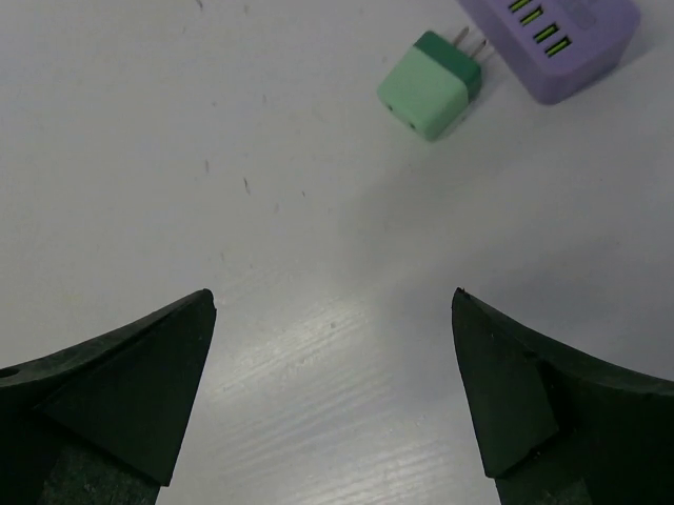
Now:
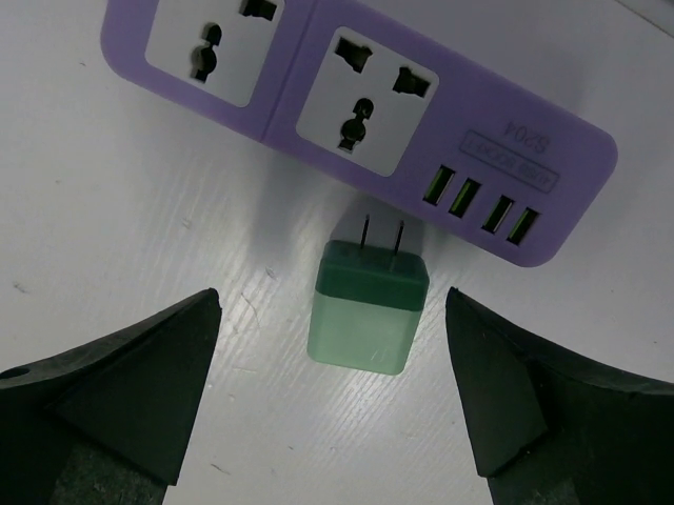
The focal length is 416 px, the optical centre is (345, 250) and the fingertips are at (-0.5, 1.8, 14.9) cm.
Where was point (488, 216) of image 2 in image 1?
[540, 31]
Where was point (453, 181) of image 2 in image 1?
[530, 4]
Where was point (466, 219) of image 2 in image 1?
[526, 28]
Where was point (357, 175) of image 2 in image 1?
out of view
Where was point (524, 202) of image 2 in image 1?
[566, 32]
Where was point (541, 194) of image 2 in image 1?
[580, 29]
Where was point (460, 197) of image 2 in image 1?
[530, 17]
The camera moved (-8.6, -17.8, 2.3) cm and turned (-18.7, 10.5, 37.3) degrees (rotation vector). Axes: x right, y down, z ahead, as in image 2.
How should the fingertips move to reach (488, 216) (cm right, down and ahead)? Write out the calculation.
In image 1: (540, 31)
Lens distortion: small
Without the rotation = (540, 31) rotated by (18.7, -10.5, -37.3) degrees = (239, -244)
Parallax in y = -244 - 216 = -460 px
Pixels from centre = -244 - 250 = -494 px
Depth = (focal length × move down - pixels from centre × move ahead) / parallax = (416 × (-17.8) - (-494) × 2.3) / (-460) = (-7404.8 - (-1136.2)) / (-460) = -6268.6 / (-460) = 13.6 cm
Right of the camera = (x - centre x) × depth / focal length = (488 - 345) × 13.6 / 416 = 4.7 cm
Down from the camera = (y - centre y) × depth / focal length = (216 - 250) × 13.6 / 416 = -1.1 cm
Offset = (right, down, depth) - fingertips = (4.7, -1.1, 13.6) - (-0.5, 1.8, 14.9) = (5.2, -2.9, -1.3) cm
Would the fingertips close on that exact spot? no
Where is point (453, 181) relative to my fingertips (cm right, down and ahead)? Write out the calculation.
In image 1: (530, 4)
Lens distortion: small
Without the rotation = (530, 4) rotated by (18.7, -10.5, -37.3) degrees = (205, -279)
Parallax in y = -279 - 181 = -460 px
Pixels from centre = -279 - 250 = -529 px
Depth = (focal length × move down - pixels from centre × move ahead) / parallax = (416 × (-17.8) - (-529) × 2.3) / (-460) = (-7404.8 - (-1216.7)) / (-460) = -6188.1 / (-460) = 13.5 cm
Right of the camera = (x - centre x) × depth / focal length = (453 - 345) × 13.5 / 416 = 3.5 cm
Down from the camera = (y - centre y) × depth / focal length = (181 - 250) × 13.5 / 416 = -2.2 cm
Offset = (right, down, depth) - fingertips = (3.5, -2.2, 13.5) - (-0.5, 1.8, 14.9) = (4.0, -4.0, -1.4) cm
Would the fingertips close on that exact spot? no
